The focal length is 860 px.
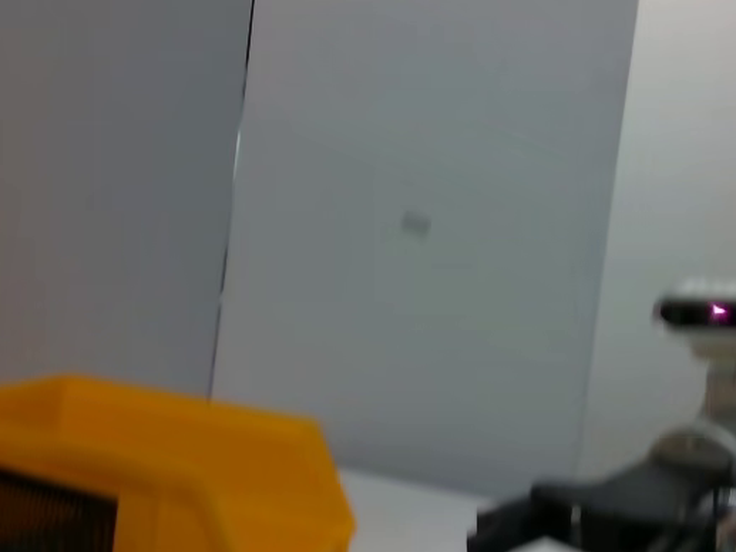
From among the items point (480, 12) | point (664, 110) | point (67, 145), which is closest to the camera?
point (67, 145)

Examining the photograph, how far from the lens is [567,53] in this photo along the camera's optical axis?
2.993 feet

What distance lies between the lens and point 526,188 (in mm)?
916

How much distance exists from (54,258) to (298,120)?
34.4cm

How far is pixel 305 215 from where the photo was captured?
0.926 m

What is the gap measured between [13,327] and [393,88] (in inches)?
18.36

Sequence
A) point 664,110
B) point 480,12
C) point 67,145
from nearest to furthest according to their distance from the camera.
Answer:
1. point 67,145
2. point 480,12
3. point 664,110

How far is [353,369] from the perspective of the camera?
929mm

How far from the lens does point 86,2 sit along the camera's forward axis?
66.4 cm

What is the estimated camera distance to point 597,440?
2.575m

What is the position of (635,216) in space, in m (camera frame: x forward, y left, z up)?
(2.476, -0.762, 0.169)

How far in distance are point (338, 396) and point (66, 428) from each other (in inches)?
15.62

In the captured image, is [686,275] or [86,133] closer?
[86,133]

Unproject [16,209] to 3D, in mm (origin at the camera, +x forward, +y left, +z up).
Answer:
(616, 246, 46)

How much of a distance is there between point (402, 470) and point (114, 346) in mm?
345

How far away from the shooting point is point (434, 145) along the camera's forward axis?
3.009ft

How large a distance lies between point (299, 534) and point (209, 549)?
12.4 centimetres

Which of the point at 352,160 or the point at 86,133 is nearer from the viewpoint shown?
the point at 86,133

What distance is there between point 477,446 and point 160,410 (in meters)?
0.458

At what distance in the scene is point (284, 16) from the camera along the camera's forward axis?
3.027 feet

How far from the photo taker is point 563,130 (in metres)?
0.913

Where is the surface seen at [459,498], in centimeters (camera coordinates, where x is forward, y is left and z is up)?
(81.8, -8.6, -21.1)

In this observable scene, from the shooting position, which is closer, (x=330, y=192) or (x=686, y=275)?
(x=330, y=192)
